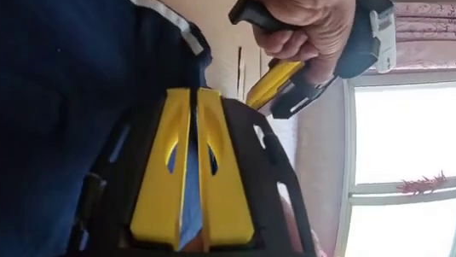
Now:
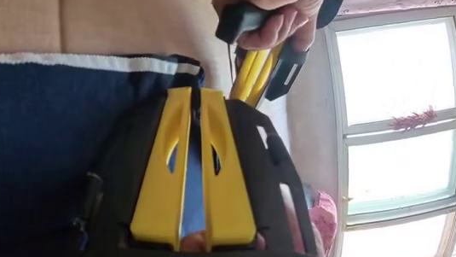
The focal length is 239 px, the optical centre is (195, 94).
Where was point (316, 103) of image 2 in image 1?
[326, 156]
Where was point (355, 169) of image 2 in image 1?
[357, 230]
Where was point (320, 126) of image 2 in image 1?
[327, 181]
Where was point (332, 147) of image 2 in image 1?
[336, 204]
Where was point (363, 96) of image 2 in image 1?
[374, 156]
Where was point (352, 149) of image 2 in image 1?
[356, 209]
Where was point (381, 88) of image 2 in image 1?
[393, 149]
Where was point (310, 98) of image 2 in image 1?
[319, 151]
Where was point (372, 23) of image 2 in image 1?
[391, 82]
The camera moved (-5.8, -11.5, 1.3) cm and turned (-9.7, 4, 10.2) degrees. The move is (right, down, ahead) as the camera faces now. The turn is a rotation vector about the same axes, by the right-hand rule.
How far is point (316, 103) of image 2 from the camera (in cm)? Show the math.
Match in image 1: (326, 156)
Lens distortion: too large to triangulate
Depth ~ 349.6 cm
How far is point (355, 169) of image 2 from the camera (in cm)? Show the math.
Match in image 1: (357, 230)
Lens distortion: too large to triangulate
Depth ~ 357.1 cm
